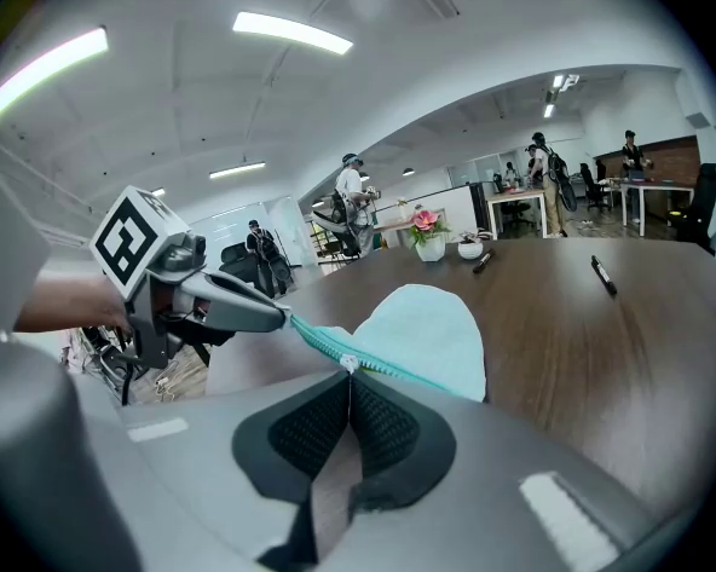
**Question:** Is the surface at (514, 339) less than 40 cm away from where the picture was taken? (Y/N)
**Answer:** Y

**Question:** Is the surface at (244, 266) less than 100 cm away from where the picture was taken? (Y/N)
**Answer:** N

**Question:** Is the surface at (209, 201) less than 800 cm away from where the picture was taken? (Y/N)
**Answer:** Y

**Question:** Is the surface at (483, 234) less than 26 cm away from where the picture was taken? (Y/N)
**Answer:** N

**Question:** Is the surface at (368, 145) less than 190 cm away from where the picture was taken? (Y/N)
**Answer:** N

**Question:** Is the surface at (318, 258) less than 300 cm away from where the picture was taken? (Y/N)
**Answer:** N

